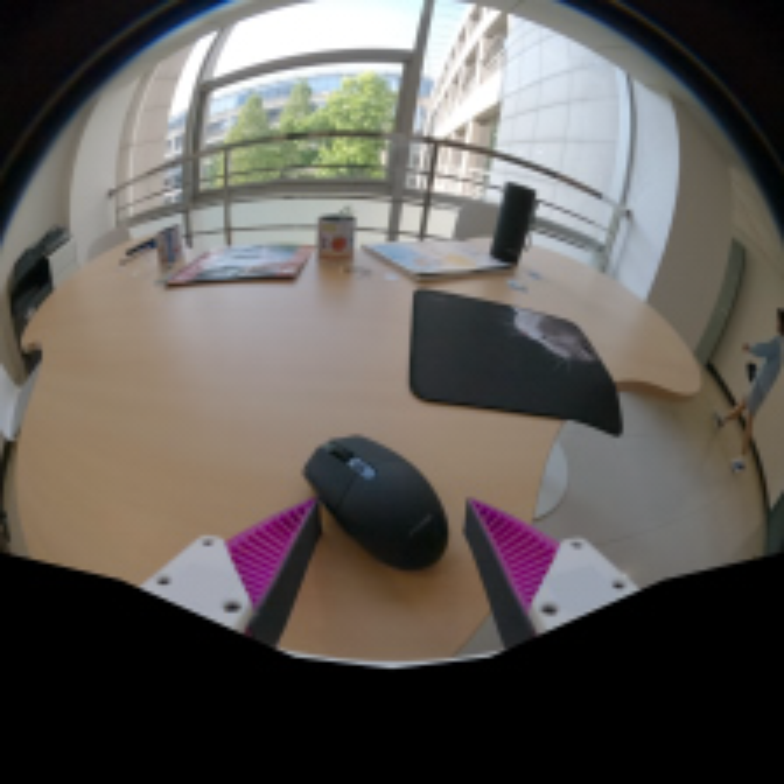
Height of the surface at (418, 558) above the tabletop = 2 cm
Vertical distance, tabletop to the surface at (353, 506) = 3 cm
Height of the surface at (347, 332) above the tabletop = 0 cm
